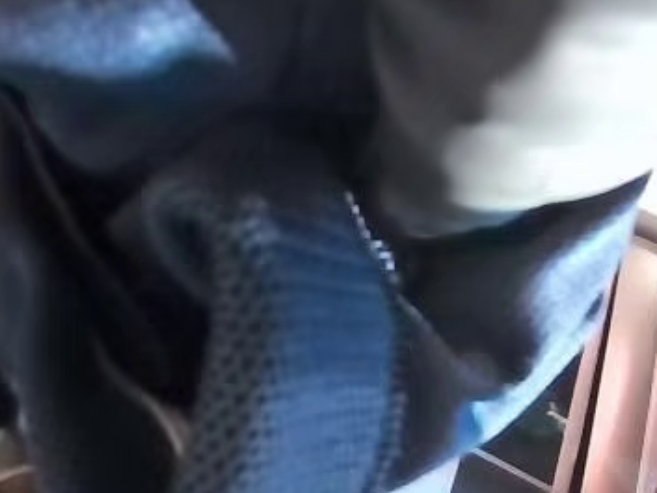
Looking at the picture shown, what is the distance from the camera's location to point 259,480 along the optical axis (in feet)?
0.212

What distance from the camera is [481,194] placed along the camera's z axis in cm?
7.0

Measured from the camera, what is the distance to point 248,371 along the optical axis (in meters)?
0.063

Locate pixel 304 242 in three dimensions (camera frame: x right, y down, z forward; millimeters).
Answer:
(-3, 0, 66)

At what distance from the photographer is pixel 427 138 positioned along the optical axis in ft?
0.219

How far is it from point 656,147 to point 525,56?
0.064 feet

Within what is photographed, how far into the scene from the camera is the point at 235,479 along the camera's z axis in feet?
0.208

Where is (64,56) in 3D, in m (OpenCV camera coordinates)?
(-0.030, -0.021, 0.064)

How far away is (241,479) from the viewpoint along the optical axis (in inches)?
2.50

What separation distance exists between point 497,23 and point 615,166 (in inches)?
0.89

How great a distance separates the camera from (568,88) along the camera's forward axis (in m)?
0.058

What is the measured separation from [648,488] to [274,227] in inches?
10.73

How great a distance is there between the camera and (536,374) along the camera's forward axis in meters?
0.085

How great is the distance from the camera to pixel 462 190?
0.230 ft

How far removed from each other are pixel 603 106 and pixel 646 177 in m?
0.027

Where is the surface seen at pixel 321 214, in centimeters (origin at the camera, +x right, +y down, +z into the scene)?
(-0.1, -0.4, 6.8)
